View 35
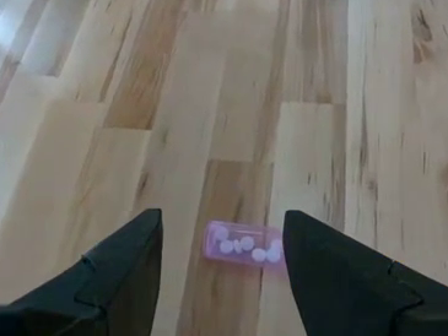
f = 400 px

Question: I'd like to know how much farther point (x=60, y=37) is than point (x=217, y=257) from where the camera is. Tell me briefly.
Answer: 0.10 meters farther.

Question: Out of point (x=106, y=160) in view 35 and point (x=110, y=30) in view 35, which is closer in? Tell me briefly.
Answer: I'd say point (x=106, y=160) in view 35.

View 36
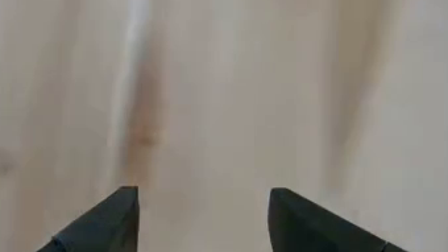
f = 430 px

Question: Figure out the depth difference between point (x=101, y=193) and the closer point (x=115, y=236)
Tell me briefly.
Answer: 0.12 meters, approximately.

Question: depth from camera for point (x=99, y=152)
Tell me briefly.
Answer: About 0.20 meters.

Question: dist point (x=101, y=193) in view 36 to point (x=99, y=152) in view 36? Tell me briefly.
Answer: It comes to 0.02 meters.

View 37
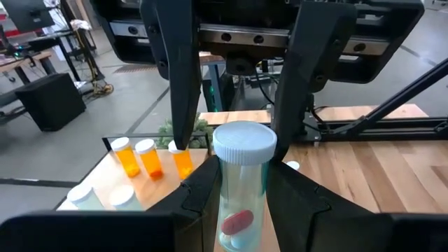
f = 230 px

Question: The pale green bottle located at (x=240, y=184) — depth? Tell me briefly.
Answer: Looks like 0.10 meters.

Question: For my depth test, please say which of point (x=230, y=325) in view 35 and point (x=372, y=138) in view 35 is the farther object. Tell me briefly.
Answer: Probably point (x=372, y=138) in view 35.

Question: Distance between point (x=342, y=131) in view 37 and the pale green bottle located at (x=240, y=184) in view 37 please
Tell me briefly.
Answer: That's roughly 0.55 meters.

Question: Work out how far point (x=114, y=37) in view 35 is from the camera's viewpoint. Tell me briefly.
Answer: Depth: 0.33 meters.

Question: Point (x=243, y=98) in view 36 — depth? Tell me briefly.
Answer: Approximately 0.22 meters.

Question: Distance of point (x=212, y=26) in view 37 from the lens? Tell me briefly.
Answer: Looks like 0.13 meters.

